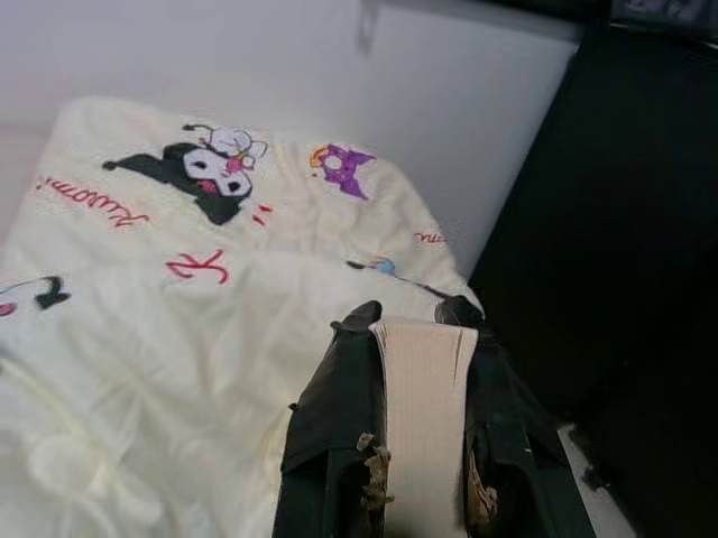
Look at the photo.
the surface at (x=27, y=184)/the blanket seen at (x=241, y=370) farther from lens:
surface at (x=27, y=184)
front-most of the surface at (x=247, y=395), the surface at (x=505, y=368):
surface at (x=505, y=368)
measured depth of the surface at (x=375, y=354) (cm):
8.0
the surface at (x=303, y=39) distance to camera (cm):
81.9
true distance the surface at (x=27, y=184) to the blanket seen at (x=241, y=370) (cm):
49.6
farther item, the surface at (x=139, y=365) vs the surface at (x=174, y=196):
surface at (x=174, y=196)
